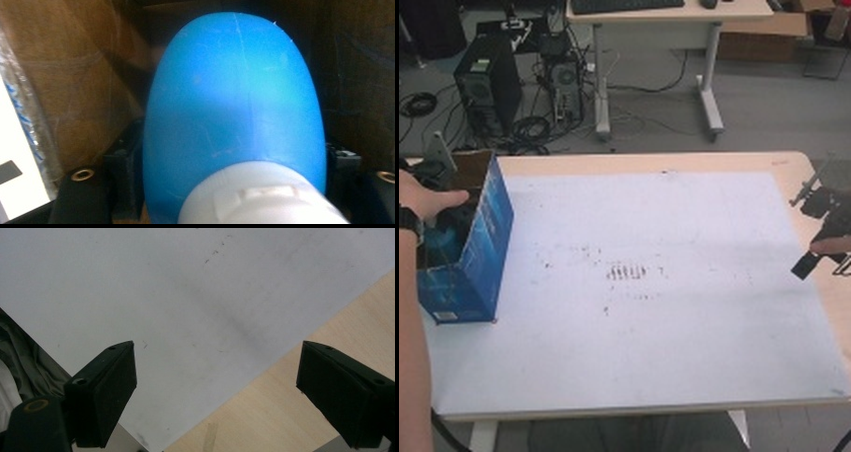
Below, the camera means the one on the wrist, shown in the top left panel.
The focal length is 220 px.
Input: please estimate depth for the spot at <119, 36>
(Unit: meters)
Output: About 0.116 meters from the camera.
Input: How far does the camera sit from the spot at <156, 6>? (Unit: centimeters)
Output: 19.1 centimeters.
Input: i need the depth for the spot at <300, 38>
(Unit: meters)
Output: I'd estimate 0.114 meters.
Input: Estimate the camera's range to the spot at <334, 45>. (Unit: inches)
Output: I'd say 3.4 inches.
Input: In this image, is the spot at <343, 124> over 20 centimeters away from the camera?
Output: nope
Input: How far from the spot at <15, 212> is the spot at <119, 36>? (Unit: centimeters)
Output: Roughly 29.5 centimeters.
